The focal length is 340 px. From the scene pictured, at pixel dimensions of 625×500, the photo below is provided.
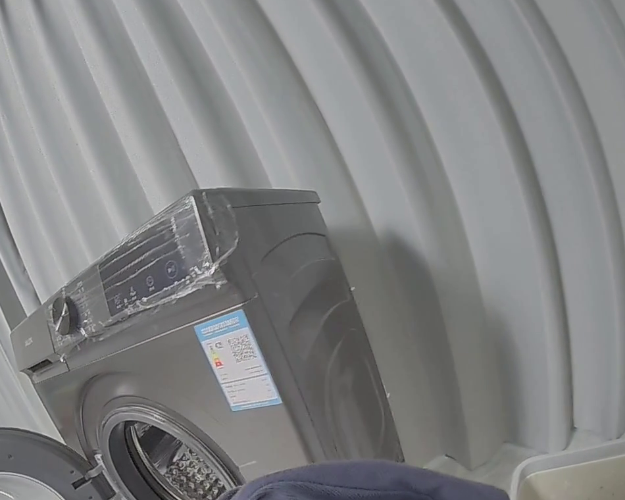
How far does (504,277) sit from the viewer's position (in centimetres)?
79.8

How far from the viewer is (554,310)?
0.734m

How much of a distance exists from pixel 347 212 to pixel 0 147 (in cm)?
149.7

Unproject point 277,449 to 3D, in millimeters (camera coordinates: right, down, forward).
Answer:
(-34, 225, 345)

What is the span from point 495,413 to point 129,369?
92.8 cm

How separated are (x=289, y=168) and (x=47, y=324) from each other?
0.635 meters

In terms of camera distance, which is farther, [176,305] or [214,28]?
[214,28]

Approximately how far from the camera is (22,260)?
3.906 ft

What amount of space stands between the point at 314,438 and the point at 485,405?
692mm

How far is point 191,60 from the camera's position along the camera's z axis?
91.7 centimetres

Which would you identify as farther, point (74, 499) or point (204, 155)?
point (204, 155)

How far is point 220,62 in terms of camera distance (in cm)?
89.6

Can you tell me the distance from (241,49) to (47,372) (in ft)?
2.866

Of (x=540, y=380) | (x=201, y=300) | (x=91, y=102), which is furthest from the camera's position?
(x=91, y=102)

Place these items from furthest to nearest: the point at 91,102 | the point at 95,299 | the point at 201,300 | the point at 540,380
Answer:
1. the point at 91,102
2. the point at 540,380
3. the point at 95,299
4. the point at 201,300

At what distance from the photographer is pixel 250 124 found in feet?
2.975

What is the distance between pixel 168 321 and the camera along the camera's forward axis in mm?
361

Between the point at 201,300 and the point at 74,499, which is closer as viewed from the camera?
the point at 201,300

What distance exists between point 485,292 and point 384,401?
0.404 meters

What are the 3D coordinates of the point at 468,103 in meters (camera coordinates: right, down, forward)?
(0.343, -0.327, 0.739)

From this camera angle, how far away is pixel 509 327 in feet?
2.678

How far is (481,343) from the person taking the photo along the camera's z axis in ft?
2.743

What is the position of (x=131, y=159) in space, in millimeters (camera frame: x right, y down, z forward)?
(-574, -324, 1041)
